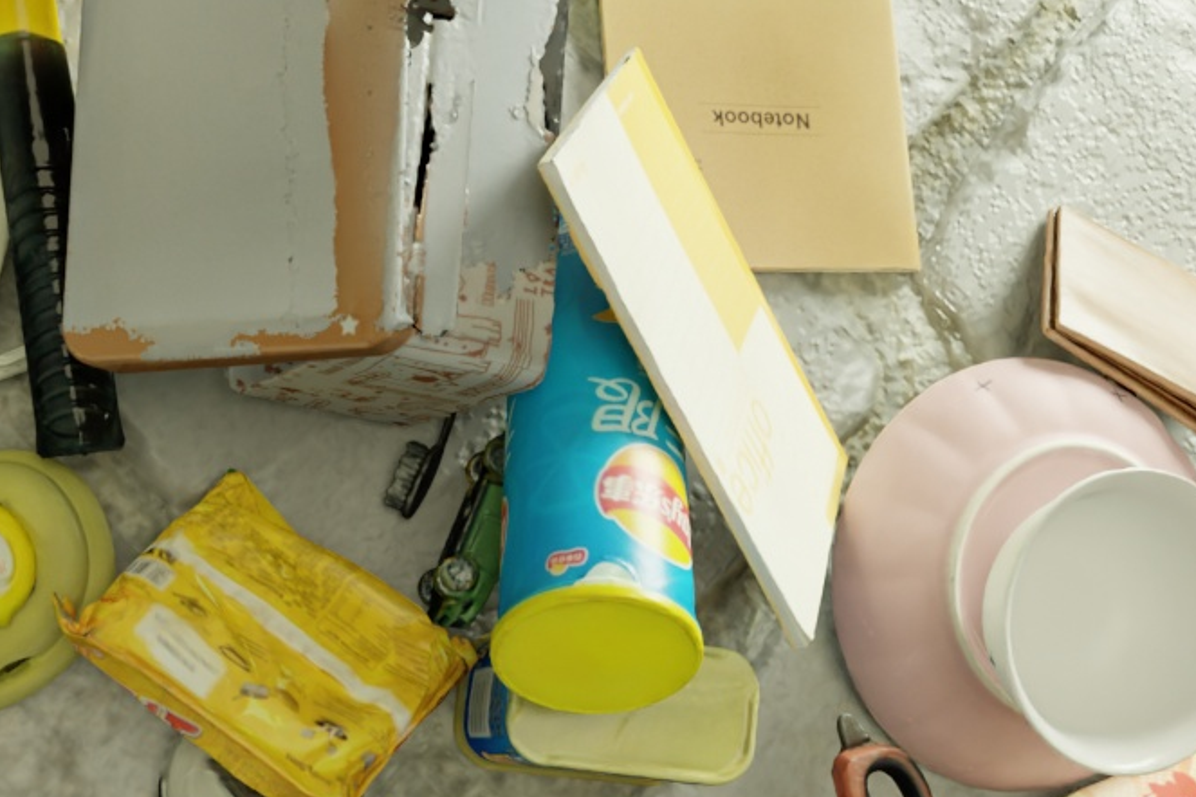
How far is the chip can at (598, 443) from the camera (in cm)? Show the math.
Edges: (566, 233), (566, 713)
True span across the line of sight ≈ 18.0 cm
Apparent span = 713 - 233 = 480 px
Focal length ≈ 1660 px
Distance from the camera = focal length × true span / apparent span = 1660 × 18.0 / 480 = 62.2 cm
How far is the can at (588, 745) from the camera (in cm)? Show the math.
Edges: (456, 715), (757, 715)
True span across the line of sight ≈ 11.7 cm
Apparent span = 757 - 456 = 301 px
Distance from the camera = focal length × true span / apparent span = 1660 × 11.7 / 301 = 64.5 cm
